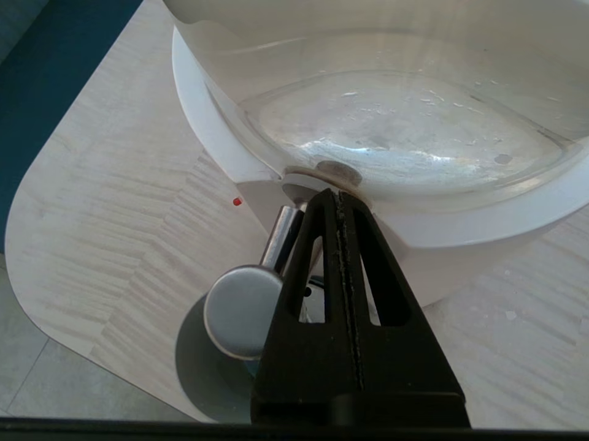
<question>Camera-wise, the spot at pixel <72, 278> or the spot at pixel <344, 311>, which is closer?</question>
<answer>the spot at pixel <344, 311></answer>
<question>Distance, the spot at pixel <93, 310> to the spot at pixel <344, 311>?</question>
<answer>365 millimeters</answer>
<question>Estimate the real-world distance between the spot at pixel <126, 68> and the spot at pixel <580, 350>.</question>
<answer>537 millimeters</answer>
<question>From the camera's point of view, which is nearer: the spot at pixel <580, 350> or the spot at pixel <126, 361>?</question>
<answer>the spot at pixel <580, 350></answer>
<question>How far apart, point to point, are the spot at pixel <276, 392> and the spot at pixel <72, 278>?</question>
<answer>395 millimeters</answer>
